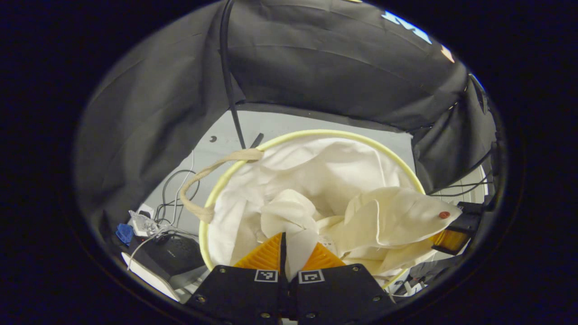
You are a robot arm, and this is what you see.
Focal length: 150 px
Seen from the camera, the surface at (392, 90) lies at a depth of 61.2 cm.
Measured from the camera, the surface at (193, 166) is 66.4 cm away.
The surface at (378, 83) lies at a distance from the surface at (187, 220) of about 134.4 cm.
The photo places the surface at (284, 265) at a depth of 8.3 cm.
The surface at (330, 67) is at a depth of 58.0 cm.
